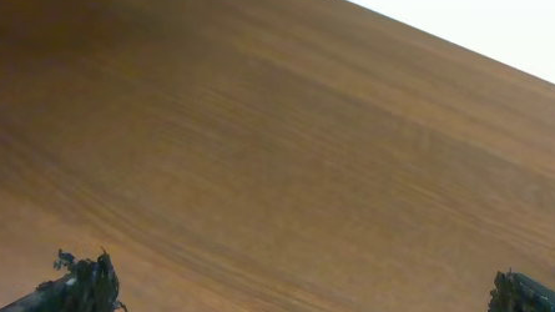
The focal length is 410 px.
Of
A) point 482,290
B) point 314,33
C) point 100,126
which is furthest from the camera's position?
point 314,33

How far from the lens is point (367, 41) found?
0.552 metres

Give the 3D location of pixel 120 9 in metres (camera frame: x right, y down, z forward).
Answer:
(-0.210, -0.198, 0.559)

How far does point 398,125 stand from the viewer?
50.0 cm

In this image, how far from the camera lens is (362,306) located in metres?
0.412

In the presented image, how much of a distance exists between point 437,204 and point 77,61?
471 mm

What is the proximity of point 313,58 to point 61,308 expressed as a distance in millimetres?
493

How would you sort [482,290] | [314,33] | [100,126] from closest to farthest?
1. [482,290]
2. [100,126]
3. [314,33]

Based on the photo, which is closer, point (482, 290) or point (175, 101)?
point (482, 290)

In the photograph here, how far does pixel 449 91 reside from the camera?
524 millimetres

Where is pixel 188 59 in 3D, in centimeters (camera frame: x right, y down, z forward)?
(-11.2, -12.5, 53.0)

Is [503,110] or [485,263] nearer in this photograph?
[485,263]

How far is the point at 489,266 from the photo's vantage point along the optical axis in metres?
0.430

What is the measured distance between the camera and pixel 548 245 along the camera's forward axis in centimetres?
44.2

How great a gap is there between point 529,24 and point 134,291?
0.548m

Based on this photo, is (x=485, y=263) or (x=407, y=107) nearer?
(x=485, y=263)

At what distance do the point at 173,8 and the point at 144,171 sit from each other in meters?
0.241

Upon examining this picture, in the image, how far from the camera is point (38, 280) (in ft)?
1.367

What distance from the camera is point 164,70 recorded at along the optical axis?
52.1cm

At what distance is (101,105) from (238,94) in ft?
0.531

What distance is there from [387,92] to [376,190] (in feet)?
0.452

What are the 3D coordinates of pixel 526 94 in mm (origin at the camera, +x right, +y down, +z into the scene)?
(344, -85, 526)

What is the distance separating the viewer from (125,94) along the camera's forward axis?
19.90 inches
